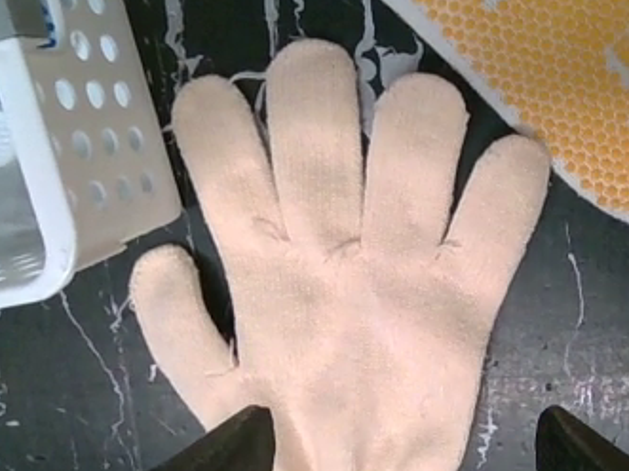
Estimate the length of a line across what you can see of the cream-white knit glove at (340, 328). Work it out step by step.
Real span: about 13.6 cm
Edge pixels: (134, 271), (480, 368)
Span in pixels = sqrt((480 - 134)^2 + (368 - 271)^2) = 359 px
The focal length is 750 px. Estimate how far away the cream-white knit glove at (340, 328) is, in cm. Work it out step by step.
Distance = focal length * real span / span in pixels = 750 * 13.6 / 359 = 28.4 cm
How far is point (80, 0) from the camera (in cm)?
22.6
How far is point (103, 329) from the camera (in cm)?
30.0
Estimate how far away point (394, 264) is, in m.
0.26
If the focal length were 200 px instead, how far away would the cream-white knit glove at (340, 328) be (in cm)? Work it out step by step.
Distance = focal length * real span / span in pixels = 200 * 13.6 / 359 = 7.6 cm
